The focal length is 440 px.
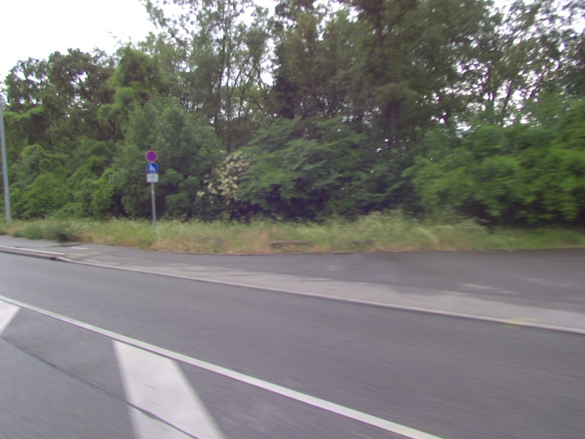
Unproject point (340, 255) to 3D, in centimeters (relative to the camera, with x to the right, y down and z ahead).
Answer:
(144, 106, 1342)

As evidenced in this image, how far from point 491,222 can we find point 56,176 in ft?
108

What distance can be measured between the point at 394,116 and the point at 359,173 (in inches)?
125

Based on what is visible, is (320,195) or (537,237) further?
(320,195)

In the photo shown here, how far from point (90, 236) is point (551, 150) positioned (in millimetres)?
18036

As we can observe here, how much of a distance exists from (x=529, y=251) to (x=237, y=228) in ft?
33.3

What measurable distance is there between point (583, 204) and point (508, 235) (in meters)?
2.14

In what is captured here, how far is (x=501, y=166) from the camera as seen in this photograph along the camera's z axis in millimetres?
14690

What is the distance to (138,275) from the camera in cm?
1050

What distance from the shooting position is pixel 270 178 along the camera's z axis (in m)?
19.2

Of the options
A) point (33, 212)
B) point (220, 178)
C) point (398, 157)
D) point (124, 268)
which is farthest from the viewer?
point (33, 212)

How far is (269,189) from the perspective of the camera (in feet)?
60.6

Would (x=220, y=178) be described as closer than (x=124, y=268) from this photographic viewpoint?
No

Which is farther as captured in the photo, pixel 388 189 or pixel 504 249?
pixel 388 189

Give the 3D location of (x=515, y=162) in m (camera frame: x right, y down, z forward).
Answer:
(6.97, -1.75, 14.27)

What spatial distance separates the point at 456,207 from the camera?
51.0 ft

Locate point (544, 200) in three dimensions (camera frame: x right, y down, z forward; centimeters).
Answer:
(794, -60, 1448)

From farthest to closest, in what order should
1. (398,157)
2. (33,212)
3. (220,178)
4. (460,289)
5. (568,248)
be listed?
(33,212), (220,178), (398,157), (568,248), (460,289)

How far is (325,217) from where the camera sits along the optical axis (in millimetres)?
19057

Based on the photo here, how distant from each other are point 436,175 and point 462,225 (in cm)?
269

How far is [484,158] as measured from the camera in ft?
52.2

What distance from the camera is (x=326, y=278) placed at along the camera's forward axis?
9178mm

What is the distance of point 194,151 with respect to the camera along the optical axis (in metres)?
21.7
